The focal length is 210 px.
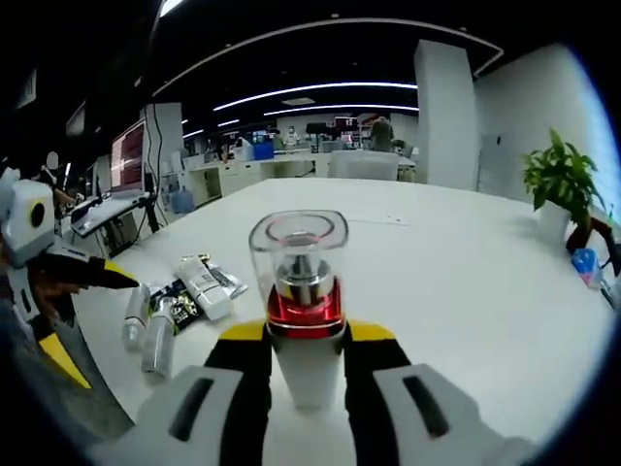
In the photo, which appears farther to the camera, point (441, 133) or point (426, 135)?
point (426, 135)

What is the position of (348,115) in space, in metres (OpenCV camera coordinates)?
(1.059, -3.102, 4.706)

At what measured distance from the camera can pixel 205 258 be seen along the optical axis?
37.4 cm

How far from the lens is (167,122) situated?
324.6cm

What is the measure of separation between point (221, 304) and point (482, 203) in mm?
972

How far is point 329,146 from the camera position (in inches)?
145.68

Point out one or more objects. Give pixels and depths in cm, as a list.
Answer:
- white bottle (299, 359): 9.1 cm

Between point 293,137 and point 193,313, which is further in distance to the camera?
point 293,137

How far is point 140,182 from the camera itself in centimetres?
43.9

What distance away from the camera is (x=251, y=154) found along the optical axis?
2.81m

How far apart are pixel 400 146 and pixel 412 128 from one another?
0.86 m

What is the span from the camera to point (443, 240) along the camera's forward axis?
0.39 m

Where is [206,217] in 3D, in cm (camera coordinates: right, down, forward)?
(-33.9, -4.6, 61.3)

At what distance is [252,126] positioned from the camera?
5121 mm

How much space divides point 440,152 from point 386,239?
2.40 meters

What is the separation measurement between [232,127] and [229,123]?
0.15 meters

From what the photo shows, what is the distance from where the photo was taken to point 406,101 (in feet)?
13.63

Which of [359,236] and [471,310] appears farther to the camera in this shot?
[359,236]
